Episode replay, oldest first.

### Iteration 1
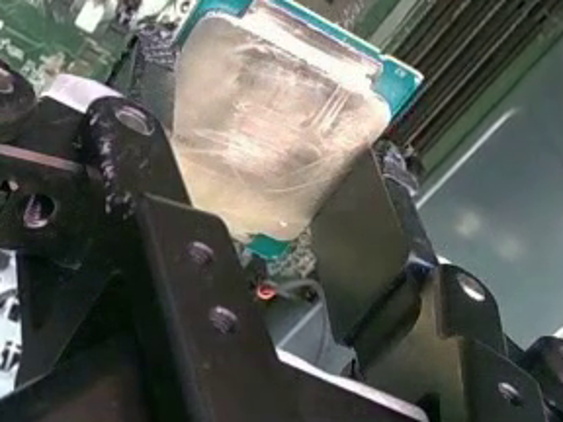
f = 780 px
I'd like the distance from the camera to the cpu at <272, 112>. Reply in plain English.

Around 144 mm.

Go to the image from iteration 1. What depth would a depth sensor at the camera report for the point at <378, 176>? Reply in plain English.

Close to 146 mm.


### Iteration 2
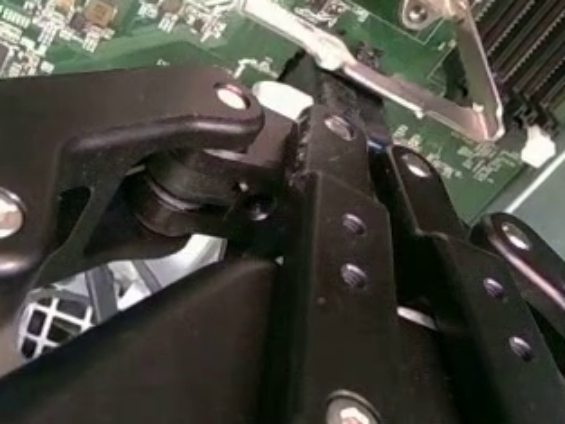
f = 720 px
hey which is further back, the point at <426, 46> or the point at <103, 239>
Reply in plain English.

The point at <426, 46> is further away.

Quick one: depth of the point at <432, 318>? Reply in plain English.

The camera is 97 mm from the point at <432, 318>.

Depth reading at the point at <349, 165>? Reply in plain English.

The camera is 119 mm from the point at <349, 165>.

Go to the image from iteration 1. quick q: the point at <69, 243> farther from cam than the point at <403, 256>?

no

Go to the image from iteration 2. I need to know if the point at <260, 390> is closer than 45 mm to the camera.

no

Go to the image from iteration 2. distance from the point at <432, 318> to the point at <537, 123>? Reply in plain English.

roughly 128 mm

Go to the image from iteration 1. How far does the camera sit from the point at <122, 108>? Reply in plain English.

Roughly 114 mm from the viewpoint.

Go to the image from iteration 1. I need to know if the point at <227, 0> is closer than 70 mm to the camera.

no

